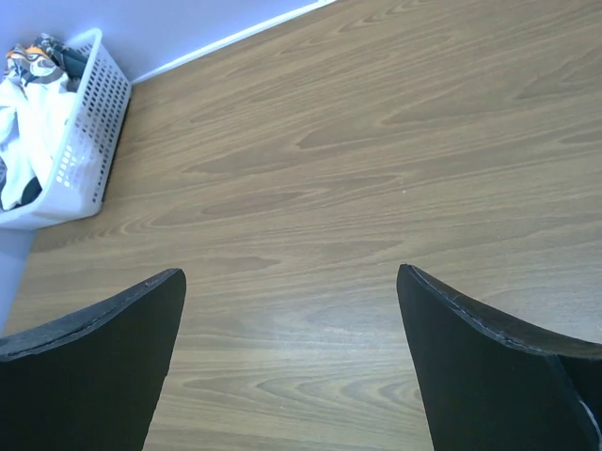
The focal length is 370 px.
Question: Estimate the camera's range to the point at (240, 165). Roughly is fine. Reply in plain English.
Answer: It's about 50 centimetres away.

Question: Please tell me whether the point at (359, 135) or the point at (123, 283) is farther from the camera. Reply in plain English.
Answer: It's the point at (123, 283).

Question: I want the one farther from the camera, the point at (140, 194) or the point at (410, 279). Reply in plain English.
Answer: Farther: the point at (140, 194)

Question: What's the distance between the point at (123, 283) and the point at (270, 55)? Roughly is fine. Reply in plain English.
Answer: 39 centimetres or so.

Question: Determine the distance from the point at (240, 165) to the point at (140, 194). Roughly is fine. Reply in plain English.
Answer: My estimate is 19 centimetres.

